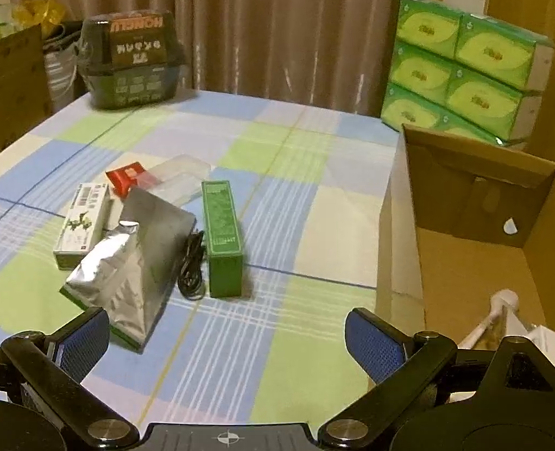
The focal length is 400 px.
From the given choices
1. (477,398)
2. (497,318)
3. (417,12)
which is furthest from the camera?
(417,12)

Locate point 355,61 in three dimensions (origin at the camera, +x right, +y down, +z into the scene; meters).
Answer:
(0.304, -0.609, 1.423)

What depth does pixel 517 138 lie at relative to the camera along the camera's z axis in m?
0.53

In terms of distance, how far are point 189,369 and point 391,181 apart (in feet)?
0.90

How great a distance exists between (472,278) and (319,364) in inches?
8.29

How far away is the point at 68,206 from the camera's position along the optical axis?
0.44 m

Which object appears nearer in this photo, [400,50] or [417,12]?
[417,12]

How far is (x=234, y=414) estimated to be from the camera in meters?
0.27

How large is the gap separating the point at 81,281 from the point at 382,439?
0.29 m

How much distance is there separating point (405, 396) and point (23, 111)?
4.787 ft

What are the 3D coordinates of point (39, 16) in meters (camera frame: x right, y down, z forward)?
(-0.906, -0.824, 1.235)

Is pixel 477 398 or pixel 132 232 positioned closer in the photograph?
pixel 477 398

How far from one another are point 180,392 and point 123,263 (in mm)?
115

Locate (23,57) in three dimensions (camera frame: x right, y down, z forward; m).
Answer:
(-0.833, -0.566, 1.082)

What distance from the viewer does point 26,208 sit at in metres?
0.43

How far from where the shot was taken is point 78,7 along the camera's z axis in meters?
1.38

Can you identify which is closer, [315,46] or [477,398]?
[477,398]

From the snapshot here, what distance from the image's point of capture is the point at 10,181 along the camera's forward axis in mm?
468

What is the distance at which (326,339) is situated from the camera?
0.34m

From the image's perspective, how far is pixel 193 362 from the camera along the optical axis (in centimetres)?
30.4

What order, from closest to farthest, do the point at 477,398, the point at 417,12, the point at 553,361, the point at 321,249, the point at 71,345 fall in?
the point at 477,398
the point at 71,345
the point at 553,361
the point at 321,249
the point at 417,12

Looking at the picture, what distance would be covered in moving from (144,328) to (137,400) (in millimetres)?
62

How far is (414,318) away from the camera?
21.1 cm
